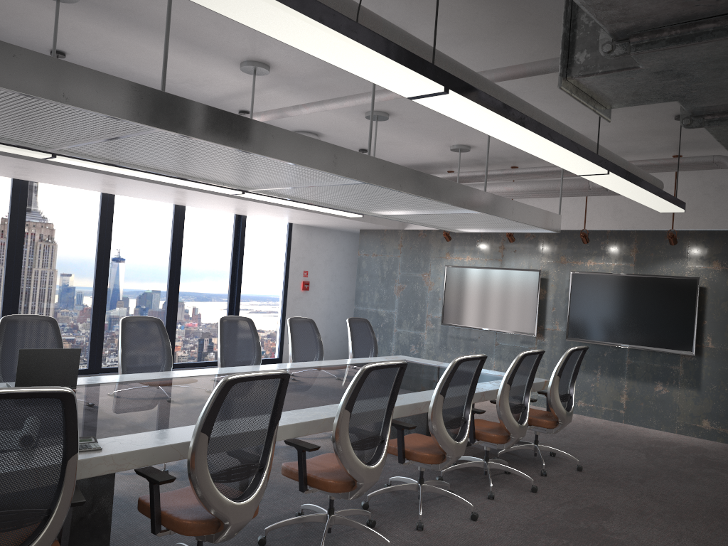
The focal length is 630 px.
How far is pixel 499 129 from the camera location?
3311mm

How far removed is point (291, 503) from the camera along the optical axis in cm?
446

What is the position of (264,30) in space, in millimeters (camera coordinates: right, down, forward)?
(-346, -845, 2201)

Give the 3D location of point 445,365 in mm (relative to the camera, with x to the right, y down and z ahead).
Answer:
(898, 1016, 6955)

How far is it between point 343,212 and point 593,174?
4132mm

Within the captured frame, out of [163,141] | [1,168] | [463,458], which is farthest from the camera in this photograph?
[1,168]

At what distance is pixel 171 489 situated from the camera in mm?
4565

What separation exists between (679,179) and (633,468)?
3882 mm

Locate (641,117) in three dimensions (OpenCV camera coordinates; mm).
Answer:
(2640, -1477, 5995)

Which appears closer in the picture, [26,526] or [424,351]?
[26,526]

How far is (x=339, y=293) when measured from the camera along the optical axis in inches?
486

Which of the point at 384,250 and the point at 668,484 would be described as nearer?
the point at 668,484

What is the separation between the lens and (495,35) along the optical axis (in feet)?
14.2

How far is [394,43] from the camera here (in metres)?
2.46

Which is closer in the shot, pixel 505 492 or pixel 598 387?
pixel 505 492

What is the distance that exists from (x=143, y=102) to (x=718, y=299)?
7105 mm

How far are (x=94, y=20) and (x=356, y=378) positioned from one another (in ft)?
10.7

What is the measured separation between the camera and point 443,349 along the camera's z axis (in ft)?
33.2

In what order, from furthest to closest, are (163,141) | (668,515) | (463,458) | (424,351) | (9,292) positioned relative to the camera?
(424,351) → (9,292) → (463,458) → (668,515) → (163,141)

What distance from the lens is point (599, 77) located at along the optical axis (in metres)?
3.06

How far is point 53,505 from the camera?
233 cm

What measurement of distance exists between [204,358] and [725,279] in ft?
24.5

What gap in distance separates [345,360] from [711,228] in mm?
4788
